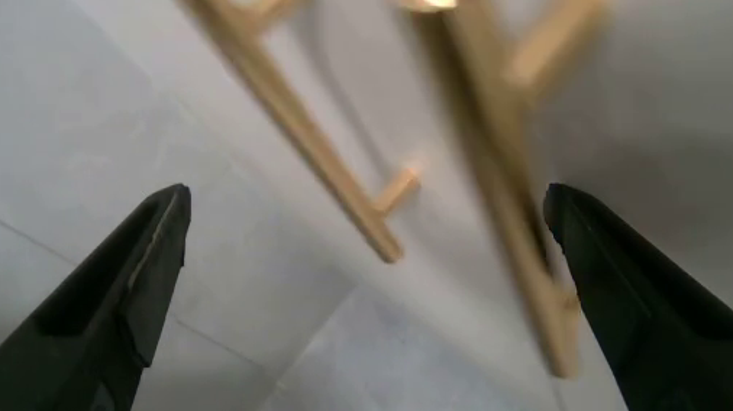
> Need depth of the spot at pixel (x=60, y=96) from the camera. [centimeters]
approximately 44.1cm
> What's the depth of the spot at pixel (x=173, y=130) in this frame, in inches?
approximately 20.7in
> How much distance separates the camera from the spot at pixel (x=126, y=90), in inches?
approximately 18.8in
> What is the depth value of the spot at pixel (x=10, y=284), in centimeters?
approximately 47.1cm
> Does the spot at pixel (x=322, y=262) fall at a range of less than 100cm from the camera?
yes
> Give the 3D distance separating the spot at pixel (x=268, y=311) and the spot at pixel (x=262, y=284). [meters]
approximately 0.054m
